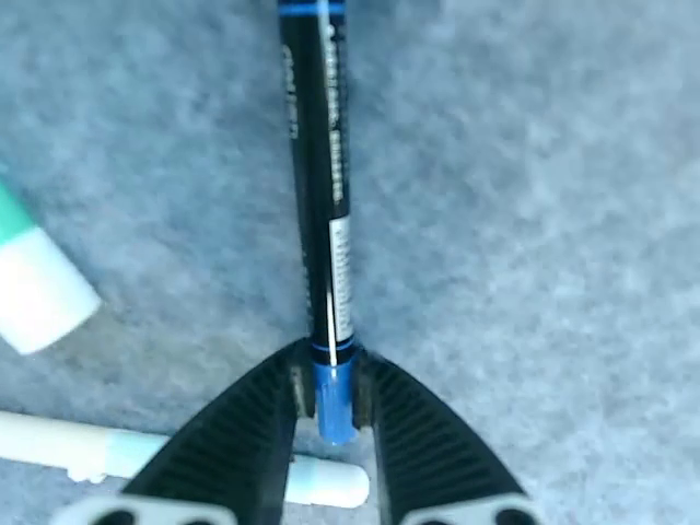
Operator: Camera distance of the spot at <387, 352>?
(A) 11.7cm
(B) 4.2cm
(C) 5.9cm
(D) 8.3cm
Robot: (A)
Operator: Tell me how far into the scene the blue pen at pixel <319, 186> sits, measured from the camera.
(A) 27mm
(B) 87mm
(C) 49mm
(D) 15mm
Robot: (B)
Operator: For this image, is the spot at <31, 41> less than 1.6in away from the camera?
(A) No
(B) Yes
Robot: (A)
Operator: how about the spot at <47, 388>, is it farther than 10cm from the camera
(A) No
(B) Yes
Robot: (B)
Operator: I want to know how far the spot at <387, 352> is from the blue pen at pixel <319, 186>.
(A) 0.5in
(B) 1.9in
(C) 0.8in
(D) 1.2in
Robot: (B)
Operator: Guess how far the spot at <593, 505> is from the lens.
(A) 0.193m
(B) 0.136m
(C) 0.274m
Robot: (B)
